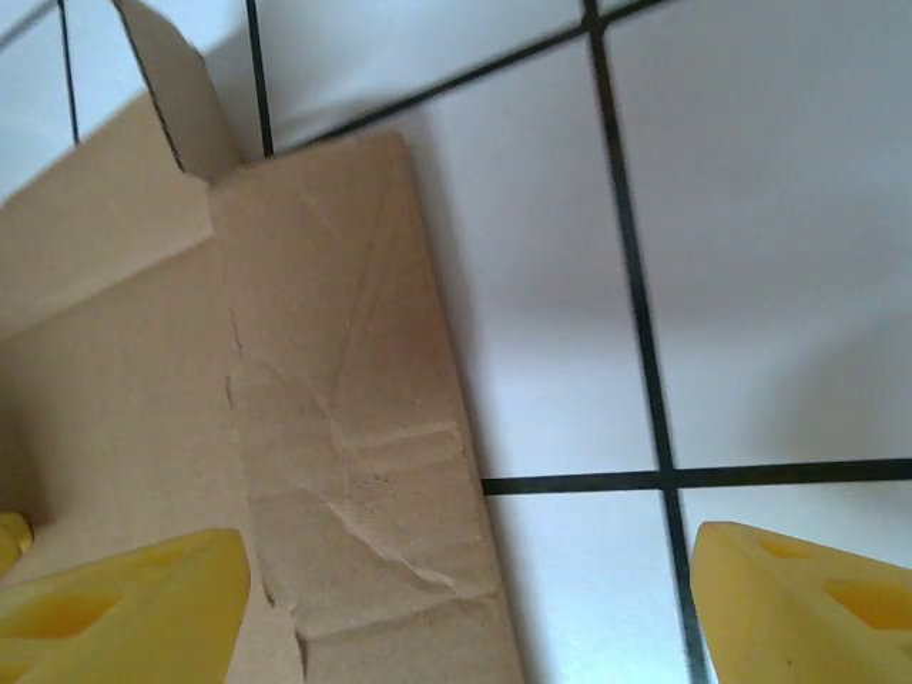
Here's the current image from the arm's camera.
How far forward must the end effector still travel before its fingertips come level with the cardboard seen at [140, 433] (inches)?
3.9 inches

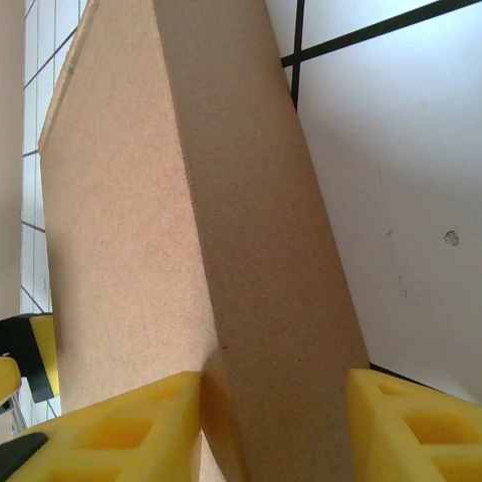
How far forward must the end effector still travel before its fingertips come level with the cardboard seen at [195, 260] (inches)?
0.5 inches

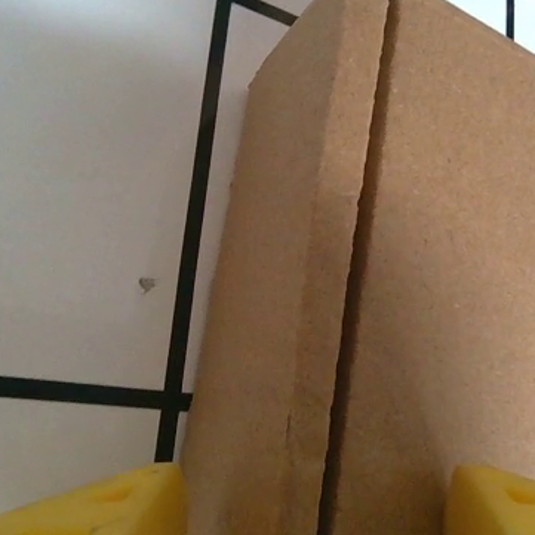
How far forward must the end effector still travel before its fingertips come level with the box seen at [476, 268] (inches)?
1.1 inches

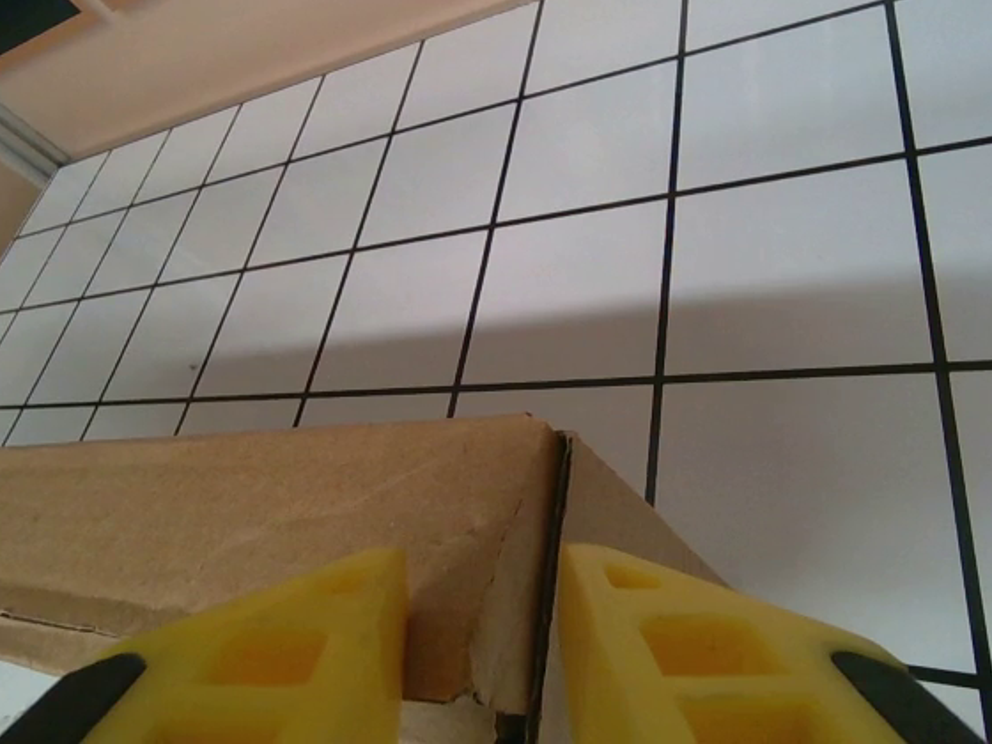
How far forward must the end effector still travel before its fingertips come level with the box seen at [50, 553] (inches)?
1.5 inches

